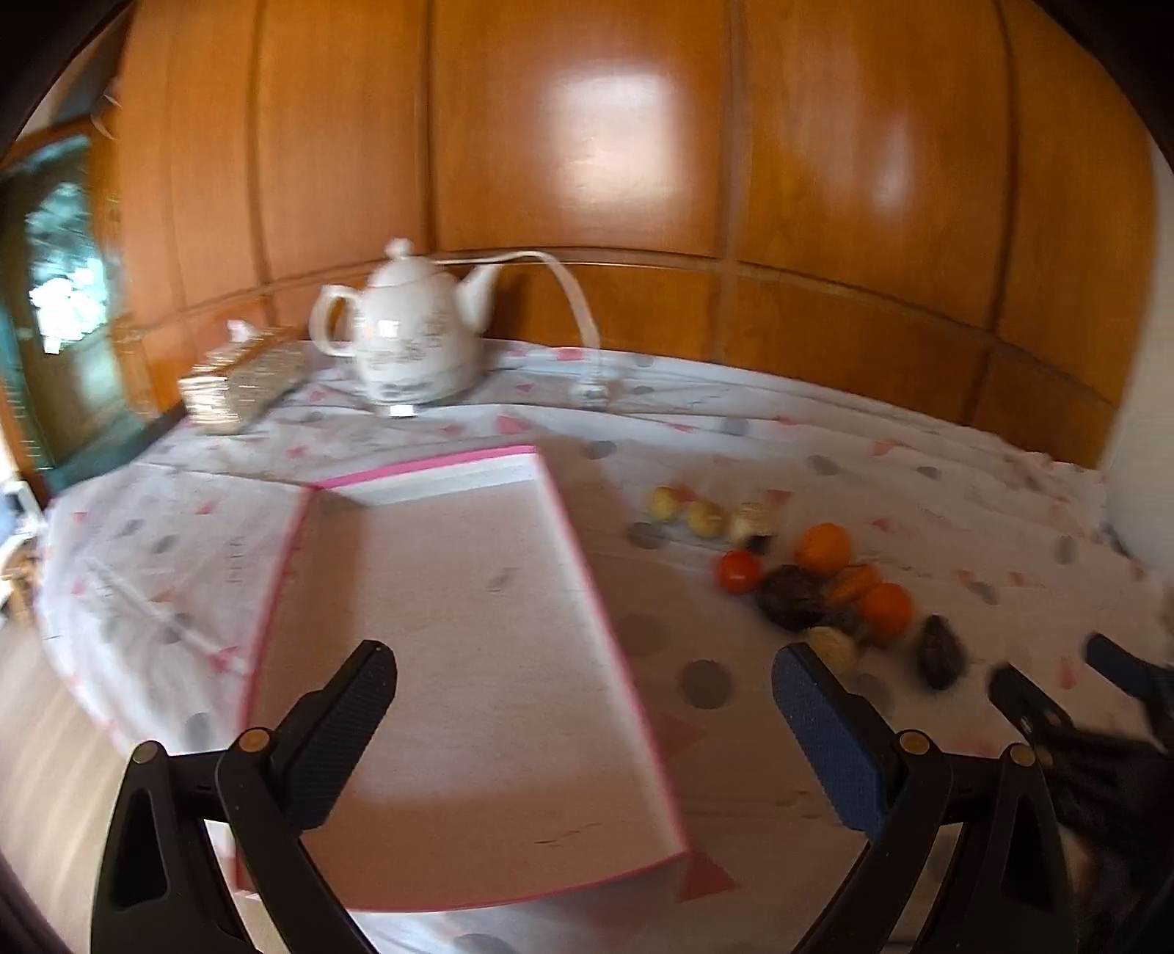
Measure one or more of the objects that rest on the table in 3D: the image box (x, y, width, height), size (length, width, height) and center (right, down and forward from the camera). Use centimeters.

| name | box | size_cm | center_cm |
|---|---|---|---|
| red tomato | [715, 550, 47, 45] | [2.6, 2.0, 1.8] | [9.2, 6.0, 26.1] |

